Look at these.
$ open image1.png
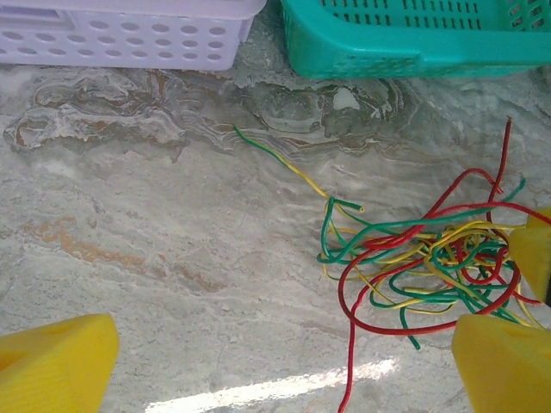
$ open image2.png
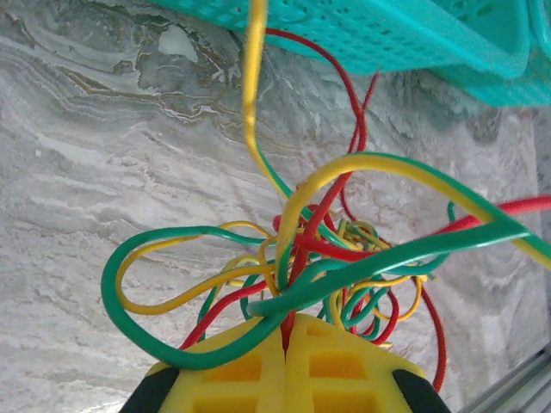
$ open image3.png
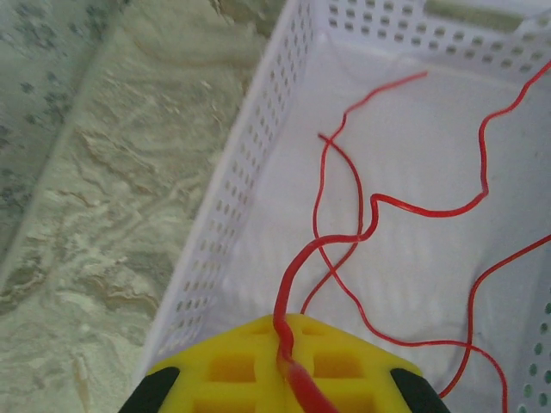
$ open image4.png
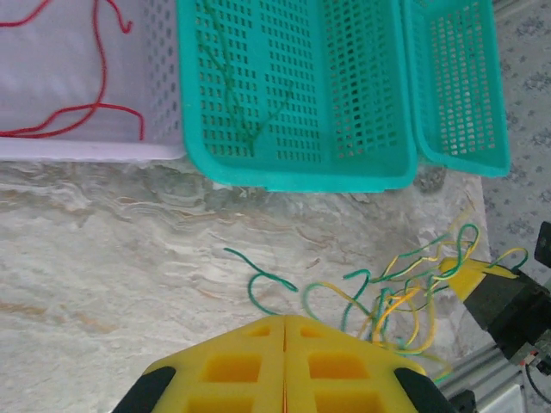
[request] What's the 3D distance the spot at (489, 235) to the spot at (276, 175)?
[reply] About 68.1 cm.
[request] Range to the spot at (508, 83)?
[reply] Roughly 71.1 cm.
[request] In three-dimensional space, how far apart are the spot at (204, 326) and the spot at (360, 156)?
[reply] It's about 25.8 cm.
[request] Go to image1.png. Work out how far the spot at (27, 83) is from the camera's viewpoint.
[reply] Roughly 20.8 cm.
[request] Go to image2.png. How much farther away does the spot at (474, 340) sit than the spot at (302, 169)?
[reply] Estimated 13.6 cm.
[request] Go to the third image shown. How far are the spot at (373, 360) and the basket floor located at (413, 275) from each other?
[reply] It's about 22.6 cm.
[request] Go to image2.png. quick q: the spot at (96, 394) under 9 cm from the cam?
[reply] No.
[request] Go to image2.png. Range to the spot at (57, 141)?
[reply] About 14.4 cm from the camera.
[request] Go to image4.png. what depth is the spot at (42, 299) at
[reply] It's 25.2 cm away.
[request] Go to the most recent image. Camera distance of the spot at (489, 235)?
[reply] The spot at (489, 235) sits about 74.6 cm away.
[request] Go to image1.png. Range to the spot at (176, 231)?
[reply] Roughly 22.0 cm from the viewpoint.
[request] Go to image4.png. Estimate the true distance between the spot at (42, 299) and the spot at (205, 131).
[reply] About 20.1 cm, straight-line.
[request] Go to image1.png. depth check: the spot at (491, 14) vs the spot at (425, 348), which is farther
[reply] That would be the spot at (491, 14).
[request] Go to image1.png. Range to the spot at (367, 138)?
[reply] The spot at (367, 138) sits about 25.9 cm away.
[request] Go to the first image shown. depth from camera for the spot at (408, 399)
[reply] Its depth is about 24.5 cm.
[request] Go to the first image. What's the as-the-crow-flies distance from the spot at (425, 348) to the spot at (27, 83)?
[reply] Roughly 32.7 cm in a straight line.
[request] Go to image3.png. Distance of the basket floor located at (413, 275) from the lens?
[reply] Around 27.2 cm.
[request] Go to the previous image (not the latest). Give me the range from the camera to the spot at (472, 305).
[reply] 26.0 cm.
